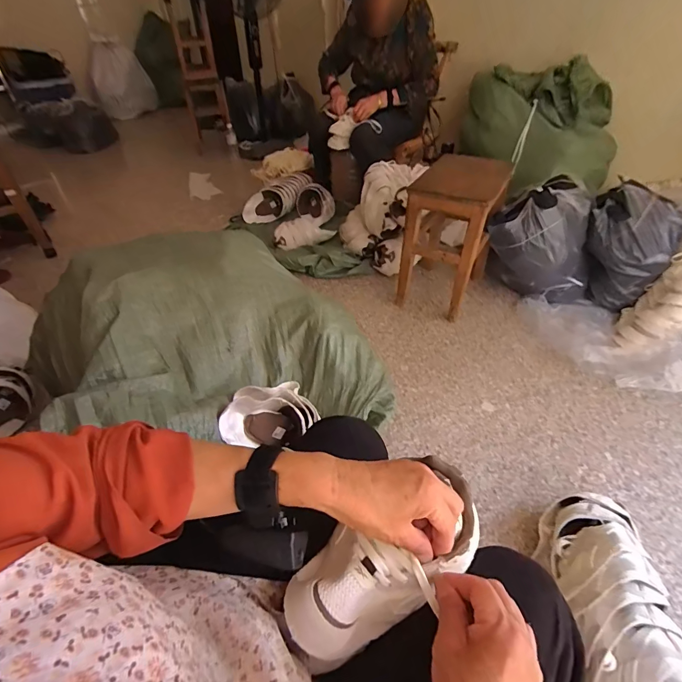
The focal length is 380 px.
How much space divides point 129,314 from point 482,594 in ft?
2.70

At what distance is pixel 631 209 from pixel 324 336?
103.1 cm

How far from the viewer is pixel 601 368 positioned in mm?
1112

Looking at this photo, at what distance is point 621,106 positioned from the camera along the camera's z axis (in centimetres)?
209.7

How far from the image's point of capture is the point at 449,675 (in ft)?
0.86

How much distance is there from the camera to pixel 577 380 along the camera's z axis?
112.4 centimetres

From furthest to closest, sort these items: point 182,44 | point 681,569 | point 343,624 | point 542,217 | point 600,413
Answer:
point 182,44, point 542,217, point 600,413, point 681,569, point 343,624

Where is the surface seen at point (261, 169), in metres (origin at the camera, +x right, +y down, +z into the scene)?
(-0.431, -0.904, 2.014)

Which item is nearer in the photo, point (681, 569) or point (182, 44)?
point (681, 569)

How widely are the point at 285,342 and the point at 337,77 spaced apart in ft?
4.24

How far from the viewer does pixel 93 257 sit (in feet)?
3.08

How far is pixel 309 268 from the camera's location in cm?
145.7

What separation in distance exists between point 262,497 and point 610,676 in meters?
0.65

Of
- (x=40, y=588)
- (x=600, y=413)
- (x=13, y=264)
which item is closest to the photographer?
(x=40, y=588)

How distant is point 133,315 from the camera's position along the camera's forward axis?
0.82m

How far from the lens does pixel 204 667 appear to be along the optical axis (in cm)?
25.8

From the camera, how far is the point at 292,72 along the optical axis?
2300mm

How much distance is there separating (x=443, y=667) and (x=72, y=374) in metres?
0.92

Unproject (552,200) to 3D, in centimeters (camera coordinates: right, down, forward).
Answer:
(61.8, -41.1, 116.8)

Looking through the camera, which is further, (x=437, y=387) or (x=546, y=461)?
(x=437, y=387)

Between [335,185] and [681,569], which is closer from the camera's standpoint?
[681,569]

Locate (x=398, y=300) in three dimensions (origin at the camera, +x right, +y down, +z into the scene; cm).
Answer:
(20.1, -14.2, 139.1)

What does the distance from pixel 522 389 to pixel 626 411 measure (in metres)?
0.26
